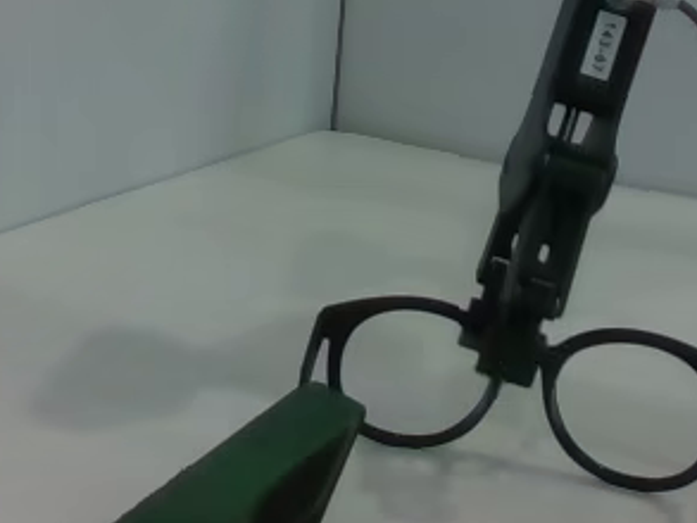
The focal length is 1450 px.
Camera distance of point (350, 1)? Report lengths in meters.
0.969

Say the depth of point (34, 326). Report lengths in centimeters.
59.5

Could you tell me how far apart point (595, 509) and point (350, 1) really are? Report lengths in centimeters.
55.4

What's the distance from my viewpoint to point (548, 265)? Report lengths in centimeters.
46.1

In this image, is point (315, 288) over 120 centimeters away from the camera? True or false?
false

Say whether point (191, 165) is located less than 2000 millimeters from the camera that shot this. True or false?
true

